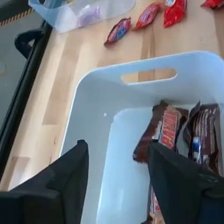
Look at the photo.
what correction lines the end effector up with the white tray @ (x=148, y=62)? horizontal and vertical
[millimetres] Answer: 34 right; 36 up
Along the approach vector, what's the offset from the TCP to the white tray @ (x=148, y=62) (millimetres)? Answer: 96
